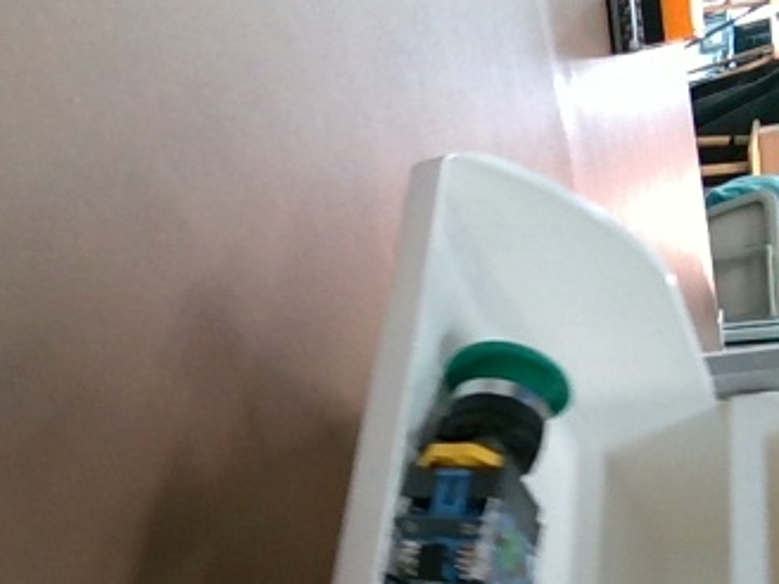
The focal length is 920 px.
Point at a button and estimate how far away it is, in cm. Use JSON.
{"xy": [476, 494], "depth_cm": 23.2}
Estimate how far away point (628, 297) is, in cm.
34.2
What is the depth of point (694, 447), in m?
0.39
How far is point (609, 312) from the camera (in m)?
0.34
